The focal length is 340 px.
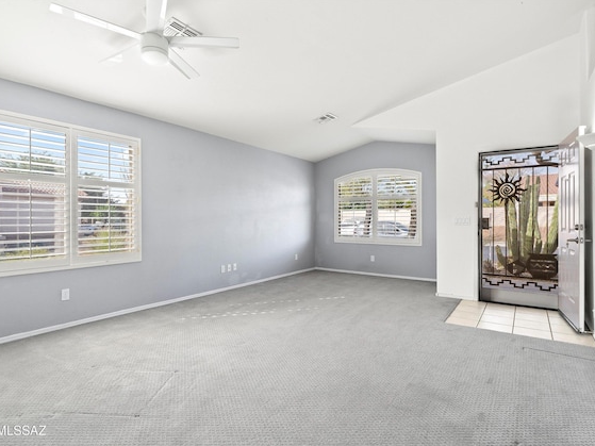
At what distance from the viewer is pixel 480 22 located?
3416 millimetres

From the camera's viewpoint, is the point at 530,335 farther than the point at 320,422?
Yes

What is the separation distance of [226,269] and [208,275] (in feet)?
1.33

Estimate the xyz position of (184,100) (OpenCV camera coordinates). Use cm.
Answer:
(-139, -151, 415)

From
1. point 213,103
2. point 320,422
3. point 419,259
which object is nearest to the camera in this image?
point 320,422

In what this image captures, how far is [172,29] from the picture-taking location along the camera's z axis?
9.14 feet

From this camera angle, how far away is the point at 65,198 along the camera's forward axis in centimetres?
373

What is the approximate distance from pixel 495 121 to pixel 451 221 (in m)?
1.52

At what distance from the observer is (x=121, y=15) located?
257cm

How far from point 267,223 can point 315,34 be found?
13.3ft

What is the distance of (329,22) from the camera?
9.96 feet

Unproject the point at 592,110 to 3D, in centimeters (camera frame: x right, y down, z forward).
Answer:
(295, -113, 341)

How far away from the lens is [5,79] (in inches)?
129

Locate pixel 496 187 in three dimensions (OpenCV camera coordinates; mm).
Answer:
(2875, -508, 4909)

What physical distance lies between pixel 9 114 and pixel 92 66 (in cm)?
99

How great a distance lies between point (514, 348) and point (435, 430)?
1742 millimetres

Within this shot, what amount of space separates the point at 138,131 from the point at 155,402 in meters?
3.50

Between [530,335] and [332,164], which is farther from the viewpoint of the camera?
[332,164]

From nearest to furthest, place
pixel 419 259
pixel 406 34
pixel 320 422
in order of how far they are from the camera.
pixel 320 422, pixel 406 34, pixel 419 259

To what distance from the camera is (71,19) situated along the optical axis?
8.53 feet

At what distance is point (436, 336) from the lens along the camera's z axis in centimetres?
346

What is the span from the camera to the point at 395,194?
7.11 metres

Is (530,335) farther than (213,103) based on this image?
No
